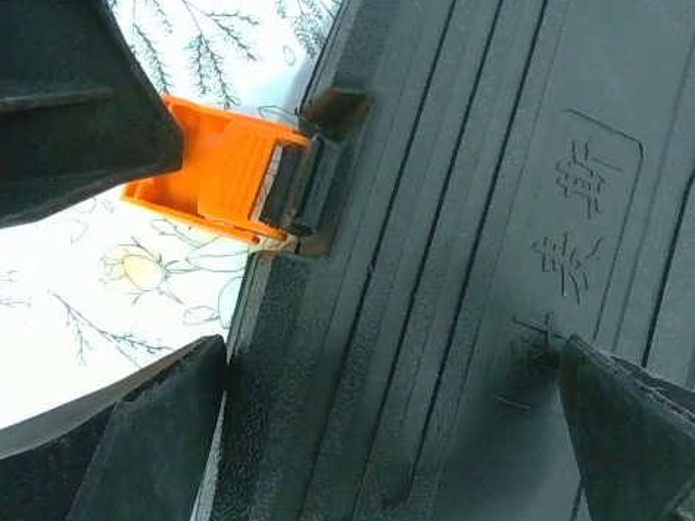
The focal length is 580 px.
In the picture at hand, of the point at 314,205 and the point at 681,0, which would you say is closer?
the point at 314,205

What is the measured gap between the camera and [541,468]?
146 millimetres

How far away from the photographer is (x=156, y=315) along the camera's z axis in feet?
0.621

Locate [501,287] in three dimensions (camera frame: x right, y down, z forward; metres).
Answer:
(0.040, 0.007, 0.145)

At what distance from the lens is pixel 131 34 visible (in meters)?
0.191

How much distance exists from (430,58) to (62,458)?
0.117 m

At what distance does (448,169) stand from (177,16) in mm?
111

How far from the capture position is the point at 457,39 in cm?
14.6

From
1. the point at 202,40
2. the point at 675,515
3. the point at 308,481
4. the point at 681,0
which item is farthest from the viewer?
the point at 202,40

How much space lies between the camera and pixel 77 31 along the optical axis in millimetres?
136

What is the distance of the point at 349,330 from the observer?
136 mm

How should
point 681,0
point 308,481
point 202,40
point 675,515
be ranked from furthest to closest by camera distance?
point 202,40 > point 681,0 > point 308,481 > point 675,515

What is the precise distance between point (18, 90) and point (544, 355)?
0.443 feet

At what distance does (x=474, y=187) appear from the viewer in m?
0.145

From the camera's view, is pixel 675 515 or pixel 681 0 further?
pixel 681 0

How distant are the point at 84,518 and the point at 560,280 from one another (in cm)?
12.0

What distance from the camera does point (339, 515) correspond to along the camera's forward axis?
13.3 cm

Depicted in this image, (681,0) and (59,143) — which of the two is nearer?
(59,143)

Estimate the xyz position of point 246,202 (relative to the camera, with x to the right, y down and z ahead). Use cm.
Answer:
(-2.8, -1.6, 16.8)

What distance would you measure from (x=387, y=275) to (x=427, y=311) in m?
0.013

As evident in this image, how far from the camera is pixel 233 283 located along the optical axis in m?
0.195

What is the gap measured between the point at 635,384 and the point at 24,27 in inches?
5.56

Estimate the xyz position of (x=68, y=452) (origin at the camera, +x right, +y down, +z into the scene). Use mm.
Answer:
(-38, 27, 81)
